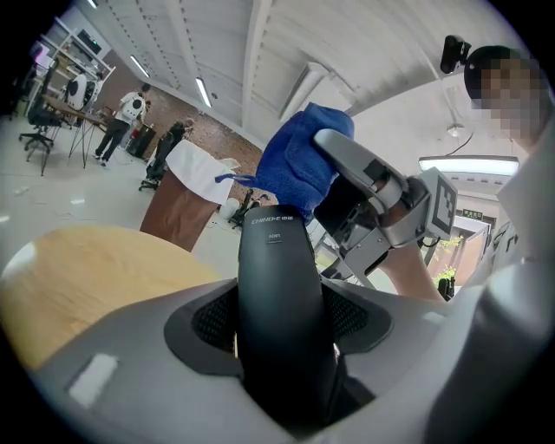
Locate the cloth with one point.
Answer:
(295, 169)

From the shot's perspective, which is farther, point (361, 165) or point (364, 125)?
point (364, 125)

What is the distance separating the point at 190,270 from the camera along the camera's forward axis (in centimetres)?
34.2

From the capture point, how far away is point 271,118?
8.603ft

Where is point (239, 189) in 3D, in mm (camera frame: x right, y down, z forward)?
(-1206, -851, 3817)

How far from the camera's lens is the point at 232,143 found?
353.0cm

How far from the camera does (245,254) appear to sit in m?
0.099

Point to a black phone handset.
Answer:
[280, 303]

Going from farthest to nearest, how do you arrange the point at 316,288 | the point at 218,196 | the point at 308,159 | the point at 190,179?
the point at 218,196 → the point at 190,179 → the point at 308,159 → the point at 316,288

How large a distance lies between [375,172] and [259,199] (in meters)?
3.504

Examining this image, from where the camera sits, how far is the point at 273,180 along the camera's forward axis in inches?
4.78

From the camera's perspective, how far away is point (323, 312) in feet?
0.247

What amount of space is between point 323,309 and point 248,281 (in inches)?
2.21

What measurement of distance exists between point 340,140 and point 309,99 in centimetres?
201.2

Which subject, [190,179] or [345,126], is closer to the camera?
[345,126]

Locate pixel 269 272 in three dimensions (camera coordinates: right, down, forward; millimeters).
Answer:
(-8, 40, 90)

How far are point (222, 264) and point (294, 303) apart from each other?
2004 mm

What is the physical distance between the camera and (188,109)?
284.3 cm

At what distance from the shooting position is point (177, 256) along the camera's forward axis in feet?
1.152
